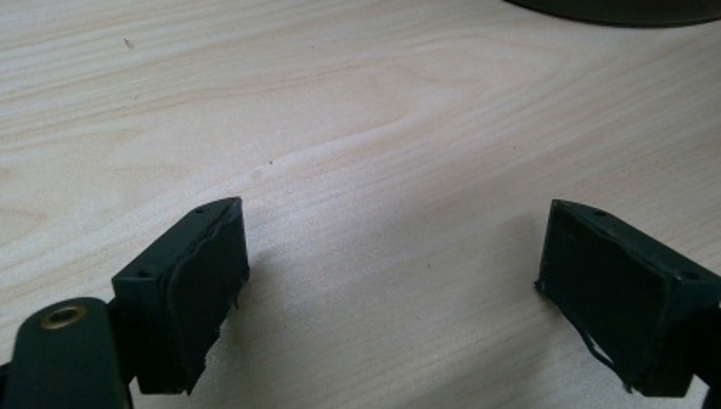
Prompt: At what distance from the camera does pixel x=213, y=187 appear in m? No need to be exact.
Response: The camera sees pixel x=213, y=187 at a depth of 0.12 m.

Prompt: Camera-to-pixel x=182, y=11 range in m? No need to be exact.
Response: Looking through the camera, pixel x=182, y=11 is about 0.15 m away.

Prompt: Range to pixel x=529, y=221 in m? No need to be exact.
Response: Judging by eye, pixel x=529, y=221 is 0.11 m from the camera.

Prompt: How far off is pixel x=329, y=18 from whoever took this picture in m? No need to be exact.
Response: In camera coordinates, pixel x=329, y=18 has a depth of 0.15 m.

Prompt: distance from camera to pixel x=444, y=35 in m? No need to be exact.
Response: Relative to the camera, pixel x=444, y=35 sits at a depth of 0.15 m.

Prompt: how far is pixel x=329, y=18 from pixel x=213, y=187 in real life
Measure in m. No need to be exact.
Response: The straight-line distance between pixel x=213, y=187 and pixel x=329, y=18 is 0.08 m.

Prompt: Guess how far pixel x=212, y=62 is from the lens. Measure in m. No need to be exact.
Response: The range from the camera to pixel x=212, y=62 is 0.14 m.

Prompt: please estimate depth for pixel x=575, y=334
Measure in m. No need to be exact.
Response: The distance from the camera to pixel x=575, y=334 is 0.10 m.

